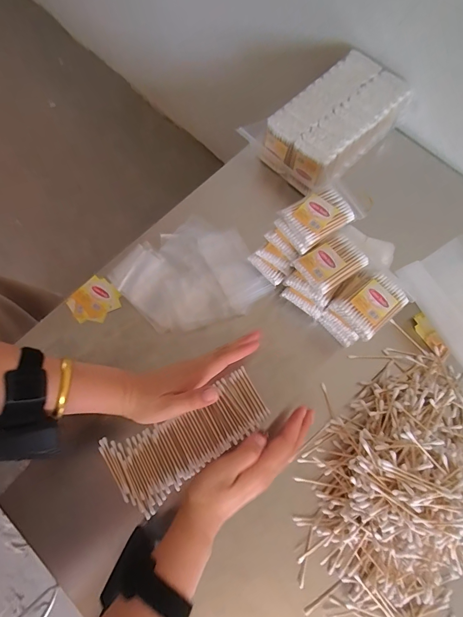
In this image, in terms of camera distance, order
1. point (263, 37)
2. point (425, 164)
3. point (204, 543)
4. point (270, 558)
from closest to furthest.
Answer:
point (204, 543)
point (270, 558)
point (425, 164)
point (263, 37)

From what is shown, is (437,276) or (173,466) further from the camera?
(437,276)

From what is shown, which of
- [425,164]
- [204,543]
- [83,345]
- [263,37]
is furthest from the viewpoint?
[263,37]

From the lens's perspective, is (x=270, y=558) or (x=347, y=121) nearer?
(x=270, y=558)

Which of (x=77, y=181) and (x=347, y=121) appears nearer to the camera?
(x=347, y=121)

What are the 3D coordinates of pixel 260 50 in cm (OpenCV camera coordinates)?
(8.7, -77.0, 105.4)

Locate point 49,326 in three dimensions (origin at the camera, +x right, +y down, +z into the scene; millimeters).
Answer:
(-247, 25, 481)

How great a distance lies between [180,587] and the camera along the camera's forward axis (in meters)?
0.314

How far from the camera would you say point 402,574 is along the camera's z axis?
0.382m

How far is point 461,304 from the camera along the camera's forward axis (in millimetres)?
471

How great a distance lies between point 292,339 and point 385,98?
14.51 inches

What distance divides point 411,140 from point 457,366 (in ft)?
1.203

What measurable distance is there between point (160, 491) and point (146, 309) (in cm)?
22.7

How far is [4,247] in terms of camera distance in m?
1.075

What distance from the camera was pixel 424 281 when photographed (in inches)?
18.41

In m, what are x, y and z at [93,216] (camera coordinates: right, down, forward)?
(-0.422, -0.281, 1.082)

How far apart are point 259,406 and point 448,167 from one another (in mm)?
491

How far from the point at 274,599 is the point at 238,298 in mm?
350

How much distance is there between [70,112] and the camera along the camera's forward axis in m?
1.039

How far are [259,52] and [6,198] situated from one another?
2.882ft

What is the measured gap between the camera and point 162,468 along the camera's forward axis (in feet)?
1.407

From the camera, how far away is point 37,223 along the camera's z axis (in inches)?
42.10

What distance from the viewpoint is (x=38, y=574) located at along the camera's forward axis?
0.786 m
